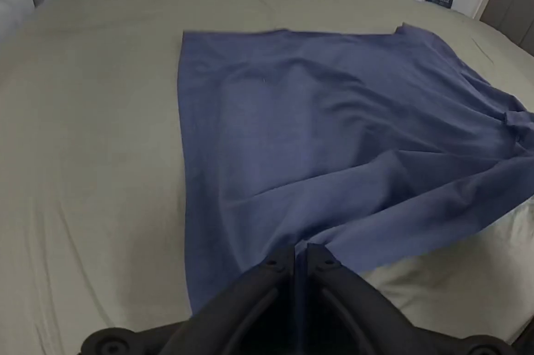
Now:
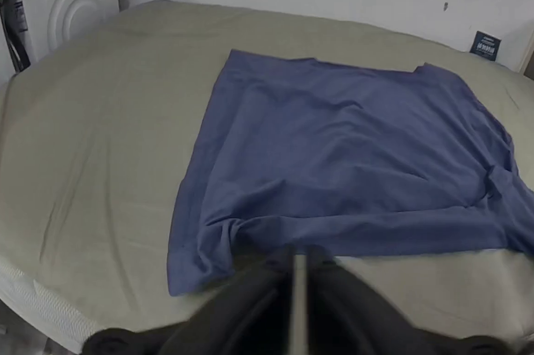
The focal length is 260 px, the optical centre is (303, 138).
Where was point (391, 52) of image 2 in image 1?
[359, 9]
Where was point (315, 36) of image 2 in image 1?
out of view
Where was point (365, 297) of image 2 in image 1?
on the gripper
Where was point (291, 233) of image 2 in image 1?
hidden
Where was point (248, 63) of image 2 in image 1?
[211, 47]
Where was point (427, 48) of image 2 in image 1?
[390, 2]
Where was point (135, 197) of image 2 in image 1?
[137, 293]
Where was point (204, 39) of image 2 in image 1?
[144, 23]
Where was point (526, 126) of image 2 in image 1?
[505, 81]
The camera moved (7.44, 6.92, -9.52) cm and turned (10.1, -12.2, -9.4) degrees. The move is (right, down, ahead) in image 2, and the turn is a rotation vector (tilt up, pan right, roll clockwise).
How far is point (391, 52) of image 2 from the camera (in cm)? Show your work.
In image 1: (359, 9)
Lens distortion: too large to triangulate
Depth ≈ 78.2 cm
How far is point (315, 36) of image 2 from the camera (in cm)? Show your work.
In image 1: out of view, so can't triangulate
Depth ≈ 77.8 cm
